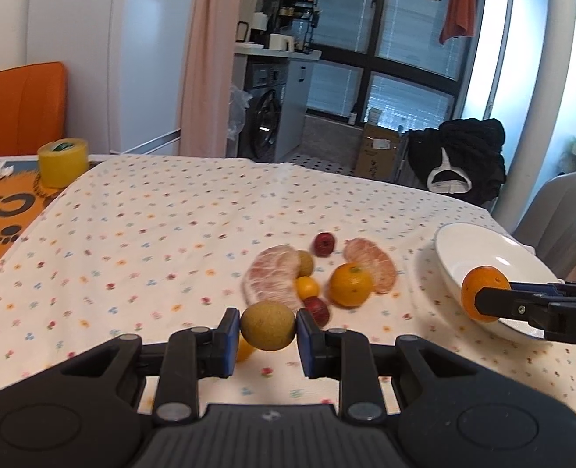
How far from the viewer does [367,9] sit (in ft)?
7.288

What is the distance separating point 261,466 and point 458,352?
262 mm

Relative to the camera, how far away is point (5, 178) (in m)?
0.370

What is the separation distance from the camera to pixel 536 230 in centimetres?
101.1

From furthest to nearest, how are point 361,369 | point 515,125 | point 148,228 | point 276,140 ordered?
point 276,140, point 515,125, point 148,228, point 361,369

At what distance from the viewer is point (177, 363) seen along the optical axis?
0.259 feet

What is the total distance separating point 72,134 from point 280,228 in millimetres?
887

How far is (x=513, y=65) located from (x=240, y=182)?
5.575 feet

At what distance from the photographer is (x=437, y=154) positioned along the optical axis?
1.135 meters

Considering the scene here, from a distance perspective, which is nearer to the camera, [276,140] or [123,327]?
[123,327]

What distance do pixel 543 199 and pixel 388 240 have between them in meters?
1.091

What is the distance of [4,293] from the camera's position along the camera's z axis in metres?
0.199

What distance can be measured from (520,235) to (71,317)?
1.436 m

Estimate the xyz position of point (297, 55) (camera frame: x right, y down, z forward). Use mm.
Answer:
(78, -1176, 1934)

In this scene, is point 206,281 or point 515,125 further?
point 515,125

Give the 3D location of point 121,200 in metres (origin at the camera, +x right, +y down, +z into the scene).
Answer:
(-0.204, -0.043, 0.364)

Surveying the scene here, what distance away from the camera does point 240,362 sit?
0.695 feet

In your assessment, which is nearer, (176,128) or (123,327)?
(123,327)

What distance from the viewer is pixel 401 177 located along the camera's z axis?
129.6cm

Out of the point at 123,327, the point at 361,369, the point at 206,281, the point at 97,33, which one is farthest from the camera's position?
the point at 97,33

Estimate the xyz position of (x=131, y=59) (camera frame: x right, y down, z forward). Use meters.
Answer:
(-0.440, -0.504, 0.759)

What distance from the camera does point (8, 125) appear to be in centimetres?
70.9

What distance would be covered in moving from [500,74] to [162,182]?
1.978 metres
